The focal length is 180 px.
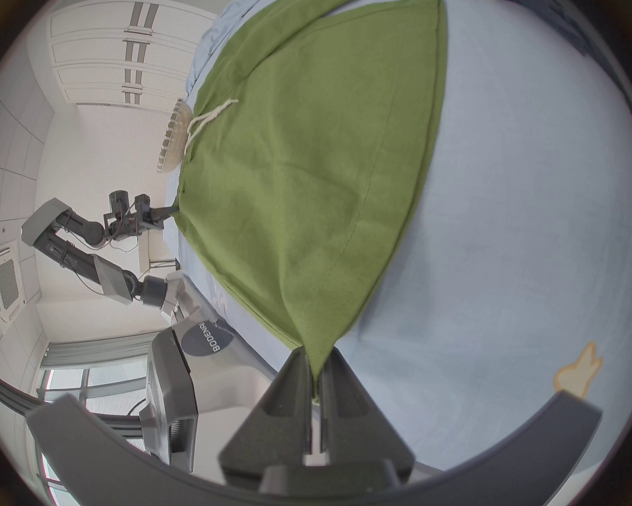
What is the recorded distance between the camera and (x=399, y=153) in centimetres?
7.5

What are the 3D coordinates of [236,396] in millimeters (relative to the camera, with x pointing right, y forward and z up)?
(-82, 145, -149)

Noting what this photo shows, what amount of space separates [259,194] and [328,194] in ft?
0.244

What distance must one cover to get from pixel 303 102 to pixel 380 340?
0.165m

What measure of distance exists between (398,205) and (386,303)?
0.159ft

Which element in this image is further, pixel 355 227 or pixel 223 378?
pixel 223 378

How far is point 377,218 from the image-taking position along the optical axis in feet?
0.271

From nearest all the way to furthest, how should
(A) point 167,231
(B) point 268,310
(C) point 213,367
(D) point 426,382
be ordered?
1. (D) point 426,382
2. (B) point 268,310
3. (C) point 213,367
4. (A) point 167,231

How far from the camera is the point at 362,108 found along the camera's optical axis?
0.273 ft

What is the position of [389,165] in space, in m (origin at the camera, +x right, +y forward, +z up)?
(0.036, 0.078, 0.042)

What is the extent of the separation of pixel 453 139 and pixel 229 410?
0.885 feet

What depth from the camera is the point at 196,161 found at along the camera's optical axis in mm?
252

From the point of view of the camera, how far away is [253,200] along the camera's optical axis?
150 millimetres

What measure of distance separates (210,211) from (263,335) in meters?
0.159

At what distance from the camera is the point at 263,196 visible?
0.141 m

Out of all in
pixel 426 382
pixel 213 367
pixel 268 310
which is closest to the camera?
pixel 426 382

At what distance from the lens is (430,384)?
70mm

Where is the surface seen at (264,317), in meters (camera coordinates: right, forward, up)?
(-0.042, 0.136, -0.052)

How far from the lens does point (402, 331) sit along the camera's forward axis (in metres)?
0.081

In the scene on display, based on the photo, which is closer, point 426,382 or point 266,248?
point 426,382

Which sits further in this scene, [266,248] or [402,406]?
[266,248]

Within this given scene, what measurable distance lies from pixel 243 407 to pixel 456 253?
22.0 cm

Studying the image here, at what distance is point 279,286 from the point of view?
12.6cm
